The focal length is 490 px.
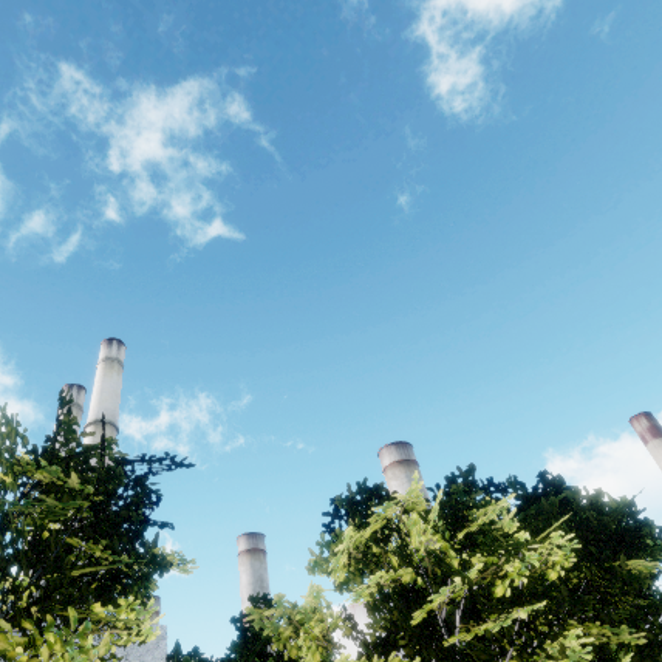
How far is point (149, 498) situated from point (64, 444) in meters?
2.02

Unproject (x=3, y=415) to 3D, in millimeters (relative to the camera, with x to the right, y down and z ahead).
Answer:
(-5785, 1558, 8020)

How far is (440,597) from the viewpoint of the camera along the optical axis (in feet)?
27.0

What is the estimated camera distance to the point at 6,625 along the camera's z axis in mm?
7502

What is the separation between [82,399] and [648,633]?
41839 millimetres

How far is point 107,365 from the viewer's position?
121 ft

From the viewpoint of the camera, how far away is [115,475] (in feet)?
27.7

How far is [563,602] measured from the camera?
26.6 ft

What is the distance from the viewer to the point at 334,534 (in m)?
10.9

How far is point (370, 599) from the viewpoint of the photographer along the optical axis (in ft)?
31.3

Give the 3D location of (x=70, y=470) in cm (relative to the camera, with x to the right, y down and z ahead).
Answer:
(-511, 281, 889)

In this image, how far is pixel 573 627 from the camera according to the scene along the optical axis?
8.64 metres

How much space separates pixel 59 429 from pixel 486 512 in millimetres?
8435

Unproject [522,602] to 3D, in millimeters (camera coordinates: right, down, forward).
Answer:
(3150, 4648, 8212)

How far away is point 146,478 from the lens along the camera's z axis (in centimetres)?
956

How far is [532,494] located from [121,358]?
32.6m
